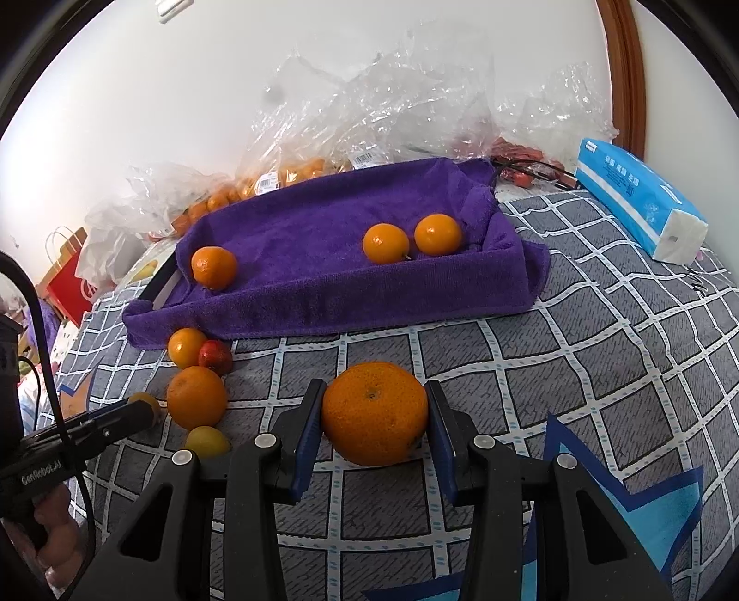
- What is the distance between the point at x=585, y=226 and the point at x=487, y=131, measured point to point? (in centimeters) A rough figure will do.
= 17
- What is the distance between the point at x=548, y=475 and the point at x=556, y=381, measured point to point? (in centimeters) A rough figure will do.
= 7
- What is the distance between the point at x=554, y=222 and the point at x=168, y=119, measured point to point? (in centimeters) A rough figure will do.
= 67
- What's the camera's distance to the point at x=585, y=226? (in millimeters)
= 196
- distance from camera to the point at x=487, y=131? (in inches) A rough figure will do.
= 11
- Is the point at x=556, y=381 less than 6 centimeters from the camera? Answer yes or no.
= no
